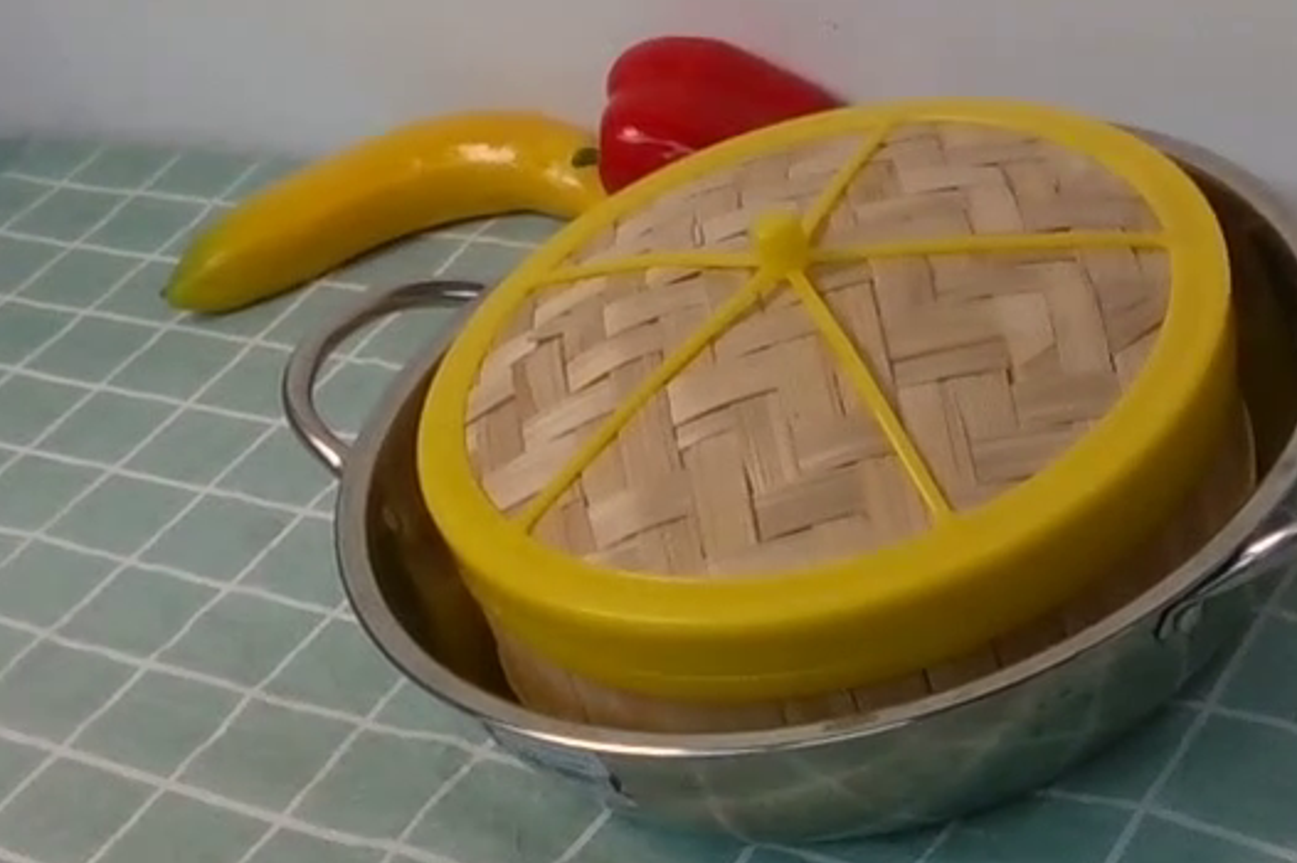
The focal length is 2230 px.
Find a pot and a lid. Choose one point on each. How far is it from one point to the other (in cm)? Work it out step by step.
Pot: pixel (938, 758), depth ≈ 53.7 cm
Lid: pixel (829, 400), depth ≈ 56.4 cm
Offset across the image ≈ 9.4 cm
Depth offset = 56.4 - 53.7 = 2.7 cm
Distance = √(offset across the image² + depth offset²) = √(9.4² + 2.7²) = 9.8 cm
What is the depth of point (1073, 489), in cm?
52.9
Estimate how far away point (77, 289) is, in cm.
94.3
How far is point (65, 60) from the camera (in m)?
0.986
